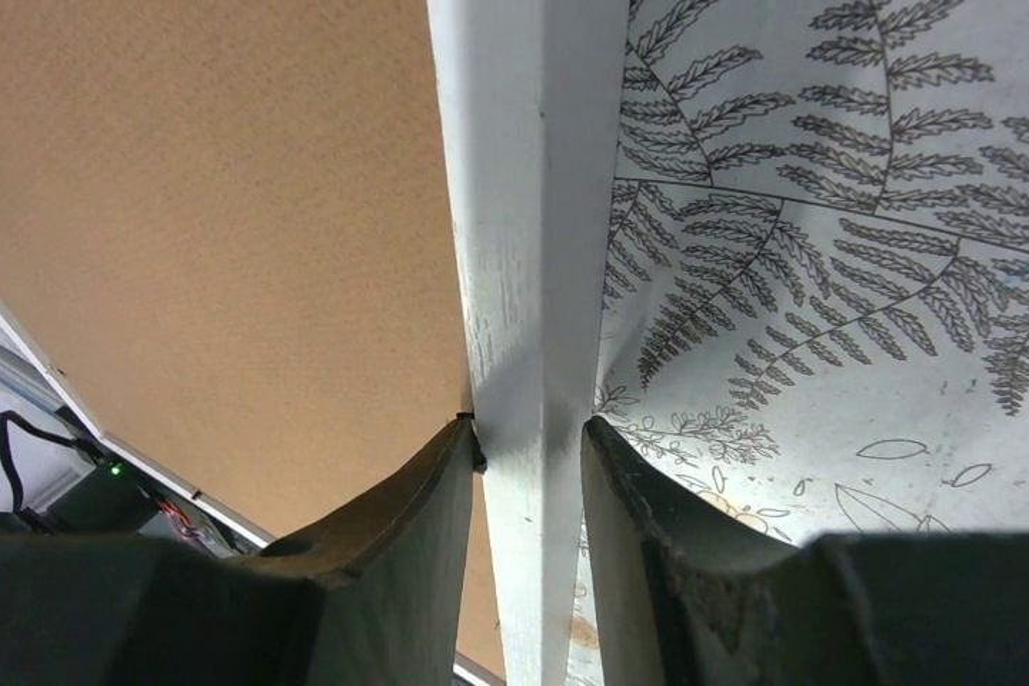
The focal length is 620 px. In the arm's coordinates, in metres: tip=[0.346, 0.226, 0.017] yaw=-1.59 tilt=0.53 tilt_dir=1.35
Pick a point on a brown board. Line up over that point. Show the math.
Brown board: at (182, 157)
Going straight down, the gripper lands at: (527, 426)
Error right in the image ≈ -0.094 m
Error up in the image ≈ 0.047 m
Image right, in the arm's axes = (cos(yaw), sin(yaw)) = (cos(-1.59), sin(-1.59)) = (-0.019, -1.000)
Image up, in the arm's axes = (-sin(yaw), cos(yaw)) = (1.000, -0.019)
Move = error right × image right + error up × image up = -0.094 × (-0.019, -1.000) + 0.047 × (1.000, -0.019) = (0.049, 0.093) m
Goal = tip + move = (0.346, 0.226) + (0.049, 0.093) = (0.395, 0.319) m
Length of the move = √(0.049² + 0.093²) = 0.105 m
Lined up already (within 0.02 m)? 0.105 ≥ 0.02, so no
